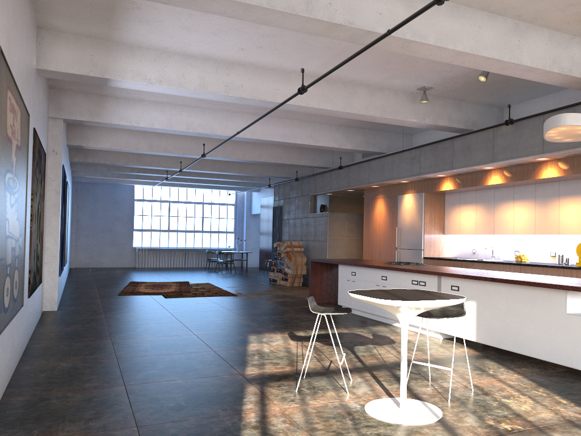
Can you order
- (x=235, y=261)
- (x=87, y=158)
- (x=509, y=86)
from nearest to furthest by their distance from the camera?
(x=509, y=86) < (x=87, y=158) < (x=235, y=261)

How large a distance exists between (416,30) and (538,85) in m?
3.98

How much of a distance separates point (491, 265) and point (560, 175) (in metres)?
2.04

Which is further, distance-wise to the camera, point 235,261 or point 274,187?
point 235,261

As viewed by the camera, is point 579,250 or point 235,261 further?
point 235,261

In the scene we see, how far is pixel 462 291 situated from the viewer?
21.9 feet

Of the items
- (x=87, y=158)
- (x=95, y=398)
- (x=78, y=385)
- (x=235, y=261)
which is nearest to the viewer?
(x=95, y=398)

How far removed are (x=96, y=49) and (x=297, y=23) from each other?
3251 millimetres

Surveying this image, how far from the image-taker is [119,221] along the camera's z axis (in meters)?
21.7

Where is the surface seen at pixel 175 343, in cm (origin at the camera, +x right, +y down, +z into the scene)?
(-175, 148, 647)

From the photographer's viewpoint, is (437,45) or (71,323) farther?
(71,323)

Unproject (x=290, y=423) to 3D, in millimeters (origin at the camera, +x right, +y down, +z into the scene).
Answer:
(-160, 1452, 3748)

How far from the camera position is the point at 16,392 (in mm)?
4356

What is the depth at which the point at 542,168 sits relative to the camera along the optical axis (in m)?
8.12

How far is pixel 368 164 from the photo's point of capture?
12.1 m

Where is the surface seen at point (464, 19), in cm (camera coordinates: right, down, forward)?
(168, -230, 551)

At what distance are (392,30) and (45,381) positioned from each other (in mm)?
4584

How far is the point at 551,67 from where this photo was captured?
239 inches

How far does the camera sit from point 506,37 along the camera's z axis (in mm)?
5771

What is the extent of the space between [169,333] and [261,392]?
3.06 metres

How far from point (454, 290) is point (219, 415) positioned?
401cm

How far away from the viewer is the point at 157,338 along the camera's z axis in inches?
268

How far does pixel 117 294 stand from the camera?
11.6 meters
